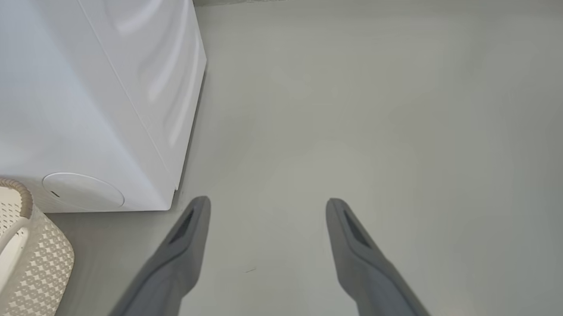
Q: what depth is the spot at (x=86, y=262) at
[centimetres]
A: Close to 40.0 centimetres.
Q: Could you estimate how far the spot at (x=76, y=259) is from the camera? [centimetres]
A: It's roughly 40.3 centimetres from the lens.
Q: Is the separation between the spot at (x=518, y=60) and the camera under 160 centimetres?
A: Yes
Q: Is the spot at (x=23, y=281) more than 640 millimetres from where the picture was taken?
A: No
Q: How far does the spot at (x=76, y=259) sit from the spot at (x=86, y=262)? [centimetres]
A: Roughly 1.8 centimetres.
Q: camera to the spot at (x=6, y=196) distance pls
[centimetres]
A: 35.1 centimetres, roughly.
